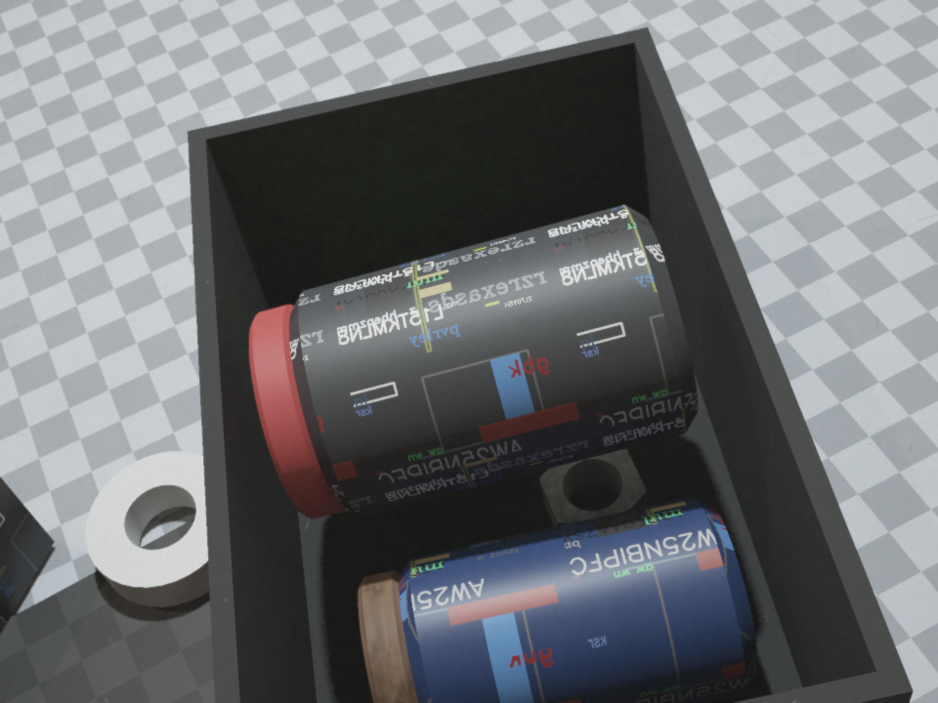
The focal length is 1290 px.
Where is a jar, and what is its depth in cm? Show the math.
Pixel: (474, 366)
Edge pixels: (262, 424), (679, 312)
Size in the image = sqrt((679 - 262)**2 + (424 - 312)**2) = 432 px
Actual size ~ 14.6 cm
Depth = focal length * actual size / size in the image = 1290 * 14.6 / 432 = 43.6 cm
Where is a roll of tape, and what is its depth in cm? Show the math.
Pixel: (129, 518)
Edge pixels: (142, 459), (149, 606)
Size in the image = sqrt((149 - 142)**2 + (606 - 459)**2) = 147 px
Actual size ~ 6.6 cm
Depth = focal length * actual size / size in the image = 1290 * 6.6 / 147 = 57.9 cm
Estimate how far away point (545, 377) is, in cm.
43.2
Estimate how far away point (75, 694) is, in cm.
53.3
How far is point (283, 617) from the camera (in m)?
0.485
